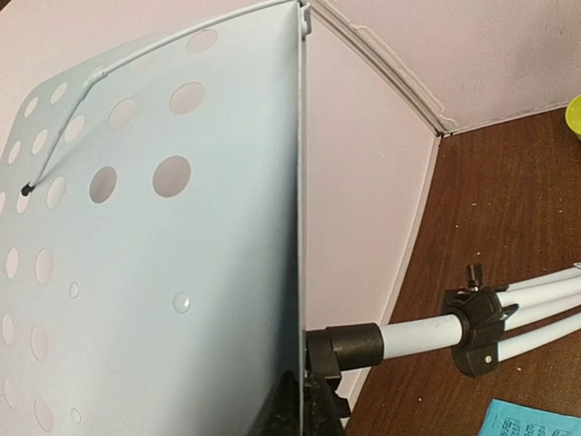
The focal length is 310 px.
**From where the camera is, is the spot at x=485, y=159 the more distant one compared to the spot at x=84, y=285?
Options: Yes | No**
Yes

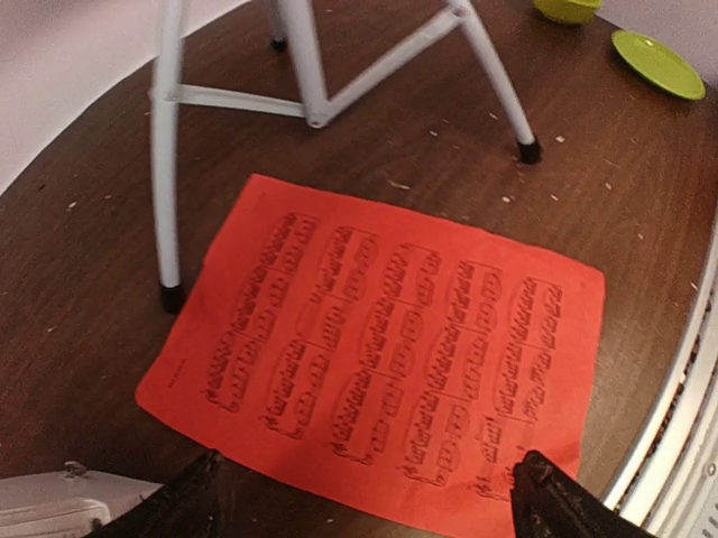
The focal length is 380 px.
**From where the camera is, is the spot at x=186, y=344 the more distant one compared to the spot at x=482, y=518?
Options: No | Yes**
Yes

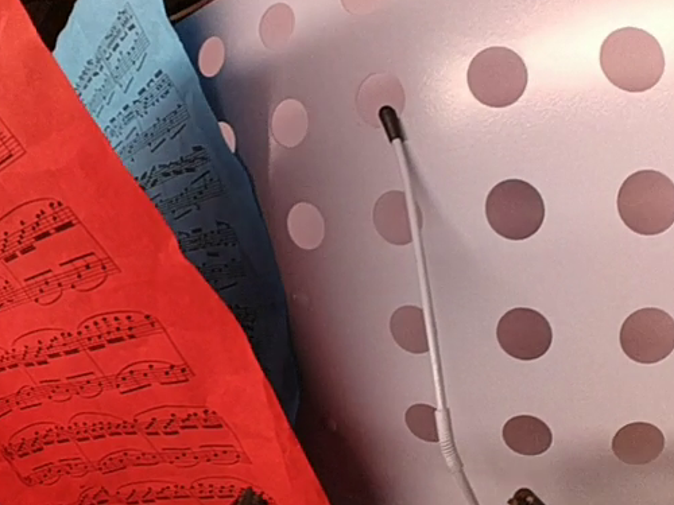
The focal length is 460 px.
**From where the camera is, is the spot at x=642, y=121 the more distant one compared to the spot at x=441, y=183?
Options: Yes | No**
No

